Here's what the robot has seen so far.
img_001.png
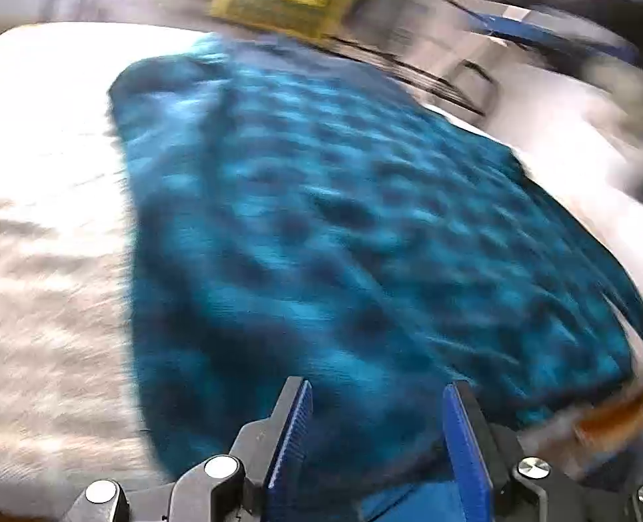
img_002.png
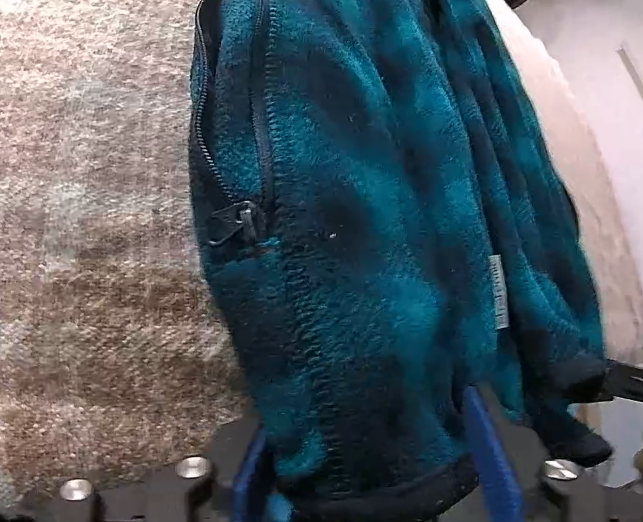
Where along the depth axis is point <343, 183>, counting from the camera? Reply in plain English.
Relative to the camera, point <343, 183> sits at a depth of 4.7 in.

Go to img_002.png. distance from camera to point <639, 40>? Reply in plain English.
The image puts point <639, 40> at a depth of 36.8 in.

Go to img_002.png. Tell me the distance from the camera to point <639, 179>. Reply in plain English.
The z-distance from the camera to point <639, 179> is 37.7 in.

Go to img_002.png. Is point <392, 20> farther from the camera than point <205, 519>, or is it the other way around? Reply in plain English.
Of the pair point <392, 20> and point <205, 519>, the one farther out is point <392, 20>.

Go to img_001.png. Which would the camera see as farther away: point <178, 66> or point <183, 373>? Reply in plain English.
Of point <178, 66> and point <183, 373>, the camera is farther from point <178, 66>.

